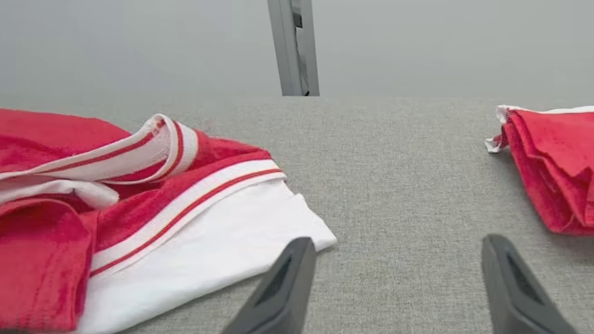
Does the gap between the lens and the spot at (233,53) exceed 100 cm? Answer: No.
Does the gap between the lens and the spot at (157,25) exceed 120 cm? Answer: No.
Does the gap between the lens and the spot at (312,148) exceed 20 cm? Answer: Yes.
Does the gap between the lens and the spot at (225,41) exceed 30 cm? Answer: Yes.
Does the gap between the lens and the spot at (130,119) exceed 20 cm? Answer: Yes.
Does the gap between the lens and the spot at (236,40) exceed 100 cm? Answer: No.
